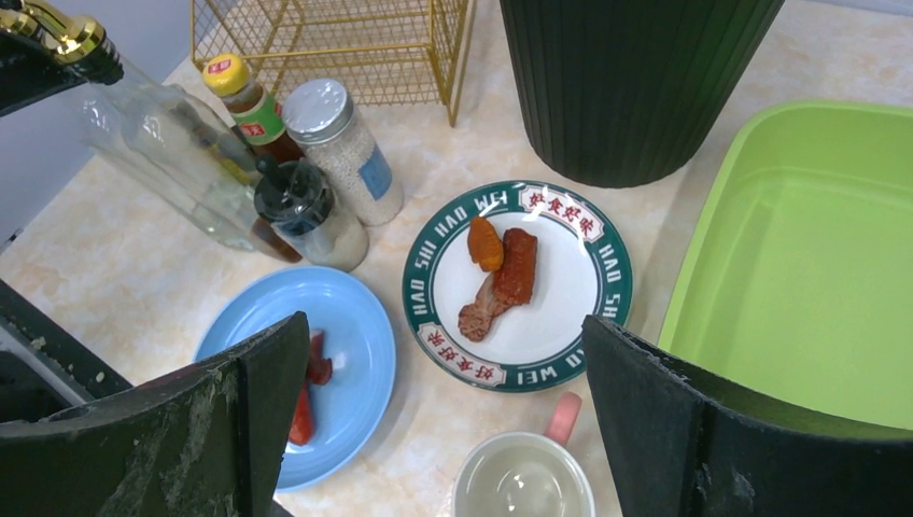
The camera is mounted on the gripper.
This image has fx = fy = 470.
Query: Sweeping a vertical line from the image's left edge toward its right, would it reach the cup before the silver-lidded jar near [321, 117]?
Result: No.
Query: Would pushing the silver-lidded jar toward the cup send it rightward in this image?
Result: Yes.
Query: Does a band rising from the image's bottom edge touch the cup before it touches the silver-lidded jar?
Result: Yes.
